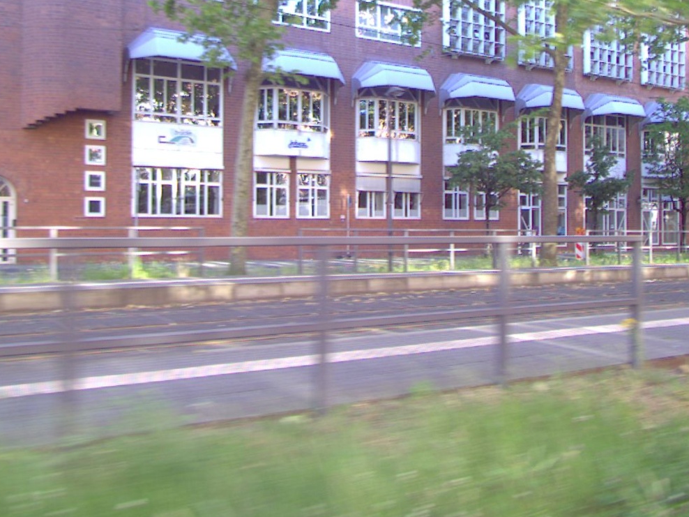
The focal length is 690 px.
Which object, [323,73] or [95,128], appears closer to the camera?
[95,128]

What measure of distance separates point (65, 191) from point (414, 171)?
681 inches

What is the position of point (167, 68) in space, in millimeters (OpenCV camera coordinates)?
(-8675, -8929, 32784)

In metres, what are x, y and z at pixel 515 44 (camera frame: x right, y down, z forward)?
(1.69, -2.05, 6.79)

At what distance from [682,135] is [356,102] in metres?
19.4

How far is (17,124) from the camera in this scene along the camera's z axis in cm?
2563

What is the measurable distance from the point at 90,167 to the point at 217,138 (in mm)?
5664

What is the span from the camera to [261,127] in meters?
30.7

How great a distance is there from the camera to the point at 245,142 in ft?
50.8

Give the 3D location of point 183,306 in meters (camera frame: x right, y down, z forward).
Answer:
(-2.60, 0.74, 11.02)

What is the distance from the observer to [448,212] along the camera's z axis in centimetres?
3712

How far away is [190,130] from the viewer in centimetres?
2928

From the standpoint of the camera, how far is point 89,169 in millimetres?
28027

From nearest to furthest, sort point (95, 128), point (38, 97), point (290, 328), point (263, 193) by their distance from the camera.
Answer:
point (290, 328), point (38, 97), point (95, 128), point (263, 193)

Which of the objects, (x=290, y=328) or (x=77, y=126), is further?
(x=77, y=126)

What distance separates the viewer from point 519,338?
647 centimetres

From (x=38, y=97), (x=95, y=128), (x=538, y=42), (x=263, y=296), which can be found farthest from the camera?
(x=95, y=128)

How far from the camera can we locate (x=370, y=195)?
3443cm

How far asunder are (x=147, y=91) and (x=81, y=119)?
297cm

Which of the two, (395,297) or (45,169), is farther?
(45,169)

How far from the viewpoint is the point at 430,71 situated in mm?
36117

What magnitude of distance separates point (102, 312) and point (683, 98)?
39.7 meters

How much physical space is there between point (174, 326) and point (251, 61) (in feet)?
27.1
